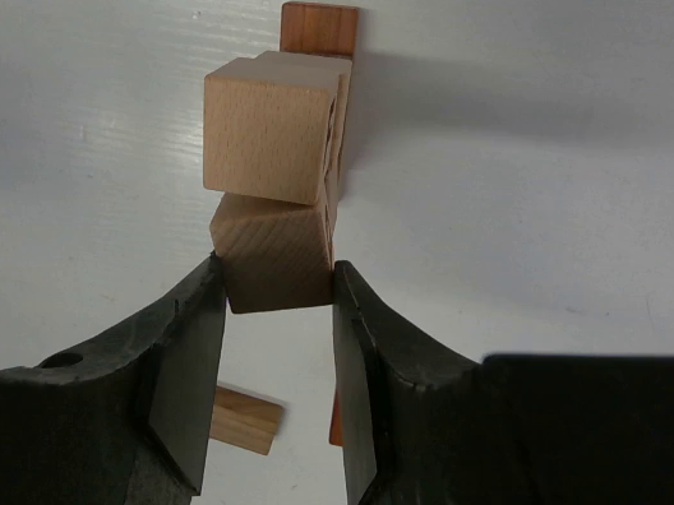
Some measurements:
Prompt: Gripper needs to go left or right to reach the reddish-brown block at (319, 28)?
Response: right

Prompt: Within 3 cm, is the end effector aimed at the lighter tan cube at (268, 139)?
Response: nope

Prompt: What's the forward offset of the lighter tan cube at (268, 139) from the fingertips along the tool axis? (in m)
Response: approximately 0.01 m

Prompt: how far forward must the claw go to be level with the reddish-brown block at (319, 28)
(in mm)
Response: approximately 98 mm

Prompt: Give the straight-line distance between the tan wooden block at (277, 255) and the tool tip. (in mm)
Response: approximately 15 mm

